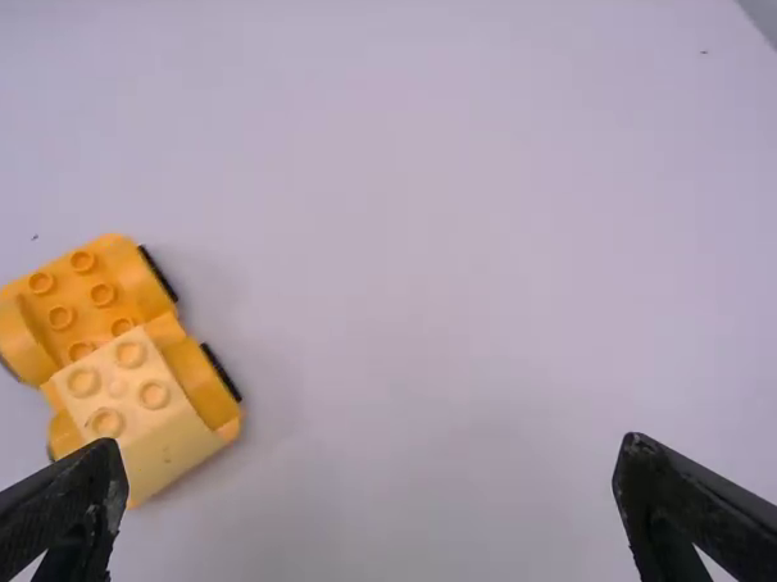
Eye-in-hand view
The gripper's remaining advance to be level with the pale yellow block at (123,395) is 5.6 centimeters.
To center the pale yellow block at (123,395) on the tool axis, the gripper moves 7.9 centimeters to the left and 2.9 centimeters down.
